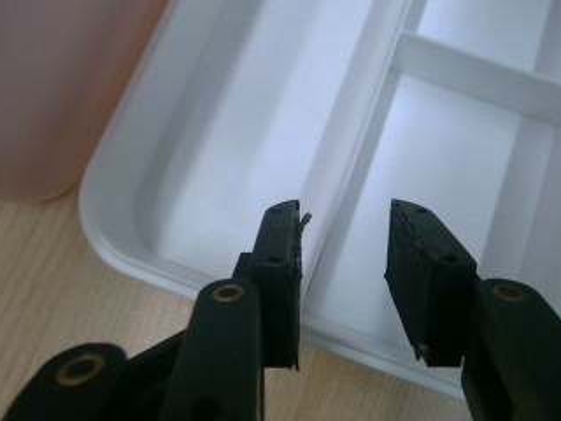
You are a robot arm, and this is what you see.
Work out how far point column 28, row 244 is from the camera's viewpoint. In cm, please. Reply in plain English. Point column 28, row 244 is at a depth of 15.1 cm.
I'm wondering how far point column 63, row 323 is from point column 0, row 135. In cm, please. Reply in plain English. As the crow flies, point column 0, row 135 to point column 63, row 323 is 7.1 cm.
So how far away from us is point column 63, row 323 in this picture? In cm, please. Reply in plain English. The z-distance from the camera to point column 63, row 323 is 14.5 cm.
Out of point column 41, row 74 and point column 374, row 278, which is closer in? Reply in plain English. From the camera's viewpoint, the closer of point column 41, row 74 and point column 374, row 278 is point column 41, row 74.
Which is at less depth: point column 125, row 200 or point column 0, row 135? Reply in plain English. Between point column 125, row 200 and point column 0, row 135, the one more in the foreground is point column 0, row 135.
